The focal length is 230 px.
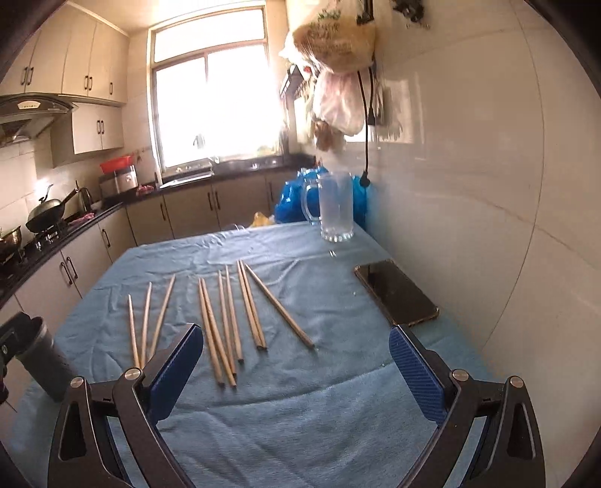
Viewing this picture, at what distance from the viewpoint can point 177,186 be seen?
1374 mm

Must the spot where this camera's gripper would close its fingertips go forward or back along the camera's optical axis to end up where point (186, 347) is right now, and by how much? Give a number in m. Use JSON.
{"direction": "back", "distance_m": 0.040}

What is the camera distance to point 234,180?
4.679ft

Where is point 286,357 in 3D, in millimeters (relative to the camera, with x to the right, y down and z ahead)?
(-11, 116, 257)

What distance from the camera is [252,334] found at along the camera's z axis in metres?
0.292

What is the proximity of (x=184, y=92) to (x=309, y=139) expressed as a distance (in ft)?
4.404

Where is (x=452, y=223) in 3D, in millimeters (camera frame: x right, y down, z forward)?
(306, -69, 374)

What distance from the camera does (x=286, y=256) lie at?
0.478 meters

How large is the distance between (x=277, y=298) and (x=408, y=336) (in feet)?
0.920

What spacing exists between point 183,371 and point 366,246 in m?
0.460

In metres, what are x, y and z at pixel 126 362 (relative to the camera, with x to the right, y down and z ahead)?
(-0.239, 0.145, 0.235)

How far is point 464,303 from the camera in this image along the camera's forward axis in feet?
1.184

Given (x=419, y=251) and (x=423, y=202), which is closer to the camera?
(x=423, y=202)

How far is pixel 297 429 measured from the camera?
0.174 metres

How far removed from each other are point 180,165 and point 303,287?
2.067 m

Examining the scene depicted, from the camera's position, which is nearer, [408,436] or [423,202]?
[408,436]

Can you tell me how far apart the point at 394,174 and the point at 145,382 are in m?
0.646

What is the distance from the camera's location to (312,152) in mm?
1463

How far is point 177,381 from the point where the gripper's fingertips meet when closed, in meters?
0.074

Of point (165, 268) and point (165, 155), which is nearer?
point (165, 268)

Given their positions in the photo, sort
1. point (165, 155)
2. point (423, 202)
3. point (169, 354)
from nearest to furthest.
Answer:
point (169, 354) → point (423, 202) → point (165, 155)

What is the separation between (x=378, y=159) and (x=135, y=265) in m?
0.748

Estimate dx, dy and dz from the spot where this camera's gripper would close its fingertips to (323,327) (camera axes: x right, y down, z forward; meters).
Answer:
(0.036, 0.055, 0.166)

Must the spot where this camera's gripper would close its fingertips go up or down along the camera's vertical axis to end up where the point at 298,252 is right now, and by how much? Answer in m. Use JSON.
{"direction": "up", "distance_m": 0.052}

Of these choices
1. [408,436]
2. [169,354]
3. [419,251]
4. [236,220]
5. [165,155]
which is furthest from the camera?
[165,155]

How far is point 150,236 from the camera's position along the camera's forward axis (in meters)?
1.497

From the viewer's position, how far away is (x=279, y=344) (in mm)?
275
